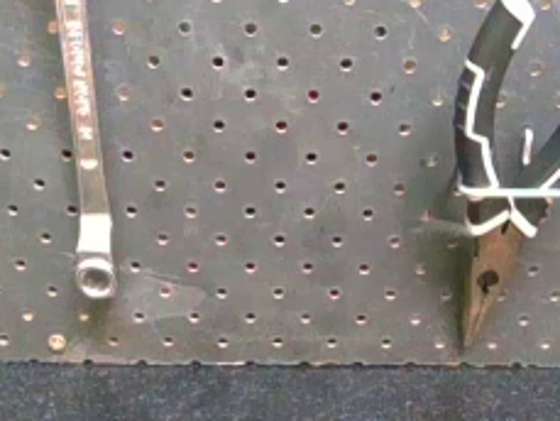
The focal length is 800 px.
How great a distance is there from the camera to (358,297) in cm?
36.6

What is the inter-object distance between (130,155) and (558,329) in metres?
0.214

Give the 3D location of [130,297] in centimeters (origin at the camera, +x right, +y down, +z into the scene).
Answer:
(-6.9, 4.1, 36.5)

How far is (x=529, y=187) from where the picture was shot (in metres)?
0.308

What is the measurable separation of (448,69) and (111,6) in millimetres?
136

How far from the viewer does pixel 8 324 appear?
1.208 ft

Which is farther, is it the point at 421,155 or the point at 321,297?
the point at 321,297

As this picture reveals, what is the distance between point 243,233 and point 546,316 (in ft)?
0.487

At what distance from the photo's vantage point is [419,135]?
0.338 m

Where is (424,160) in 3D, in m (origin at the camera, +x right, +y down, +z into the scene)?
(0.062, -0.021, 0.342)

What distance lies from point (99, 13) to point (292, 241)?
124 mm

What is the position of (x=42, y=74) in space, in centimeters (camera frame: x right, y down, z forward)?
(-9.6, -5.4, 32.7)

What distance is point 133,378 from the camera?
36.5cm

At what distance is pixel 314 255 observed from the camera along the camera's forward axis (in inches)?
14.09

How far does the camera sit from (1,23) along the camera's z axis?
0.319 metres

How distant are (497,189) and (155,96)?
0.467ft

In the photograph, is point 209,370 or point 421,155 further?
point 209,370

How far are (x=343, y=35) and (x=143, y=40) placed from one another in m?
0.080

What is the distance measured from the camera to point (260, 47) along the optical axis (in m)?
0.325

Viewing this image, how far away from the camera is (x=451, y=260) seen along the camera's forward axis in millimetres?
360
